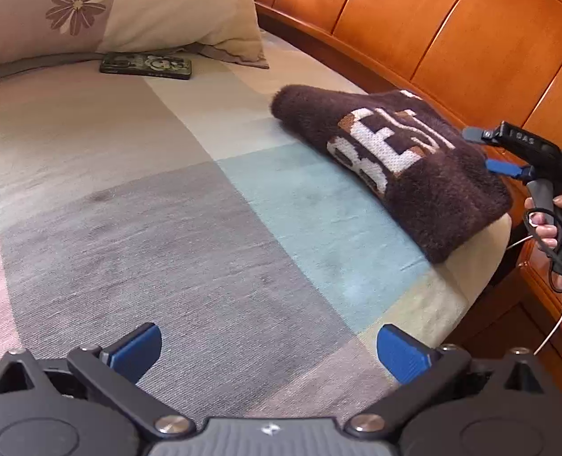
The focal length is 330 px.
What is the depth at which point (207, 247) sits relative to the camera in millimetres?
293

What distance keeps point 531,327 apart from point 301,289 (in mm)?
470

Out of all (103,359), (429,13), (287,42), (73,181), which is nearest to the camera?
(103,359)

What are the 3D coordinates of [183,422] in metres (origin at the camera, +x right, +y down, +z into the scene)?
(-0.020, 0.041, 0.059)

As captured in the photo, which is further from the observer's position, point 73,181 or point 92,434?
point 73,181

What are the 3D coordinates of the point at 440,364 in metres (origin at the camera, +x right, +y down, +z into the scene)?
(0.046, 0.038, 0.081)

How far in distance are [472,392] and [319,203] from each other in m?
0.310

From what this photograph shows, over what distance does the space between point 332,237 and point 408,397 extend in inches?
11.23

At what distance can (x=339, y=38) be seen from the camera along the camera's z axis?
73.4 centimetres

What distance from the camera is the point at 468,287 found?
14.85 inches

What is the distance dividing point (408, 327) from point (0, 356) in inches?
14.16

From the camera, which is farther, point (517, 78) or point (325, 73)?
point (325, 73)

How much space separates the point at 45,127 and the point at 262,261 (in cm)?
32.3

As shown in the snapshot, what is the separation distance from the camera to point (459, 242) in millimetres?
345

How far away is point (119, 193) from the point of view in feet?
0.986

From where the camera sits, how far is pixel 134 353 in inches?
4.22

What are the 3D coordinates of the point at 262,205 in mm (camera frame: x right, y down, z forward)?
(-20, -24, 350)

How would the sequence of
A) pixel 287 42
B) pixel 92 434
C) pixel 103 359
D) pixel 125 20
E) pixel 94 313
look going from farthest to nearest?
pixel 287 42, pixel 125 20, pixel 94 313, pixel 103 359, pixel 92 434

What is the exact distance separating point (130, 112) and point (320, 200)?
0.274 m

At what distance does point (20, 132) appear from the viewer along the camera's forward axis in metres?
0.311

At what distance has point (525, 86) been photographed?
469 mm

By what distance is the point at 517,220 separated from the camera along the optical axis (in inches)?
21.68

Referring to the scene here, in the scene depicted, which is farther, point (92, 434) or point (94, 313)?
point (94, 313)
